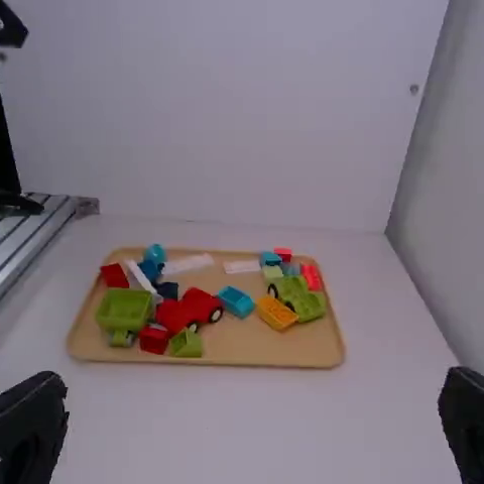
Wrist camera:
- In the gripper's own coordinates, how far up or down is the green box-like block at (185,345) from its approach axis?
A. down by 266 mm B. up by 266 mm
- A
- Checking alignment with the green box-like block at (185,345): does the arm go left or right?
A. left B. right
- A
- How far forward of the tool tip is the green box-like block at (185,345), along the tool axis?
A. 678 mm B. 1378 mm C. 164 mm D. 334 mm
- D
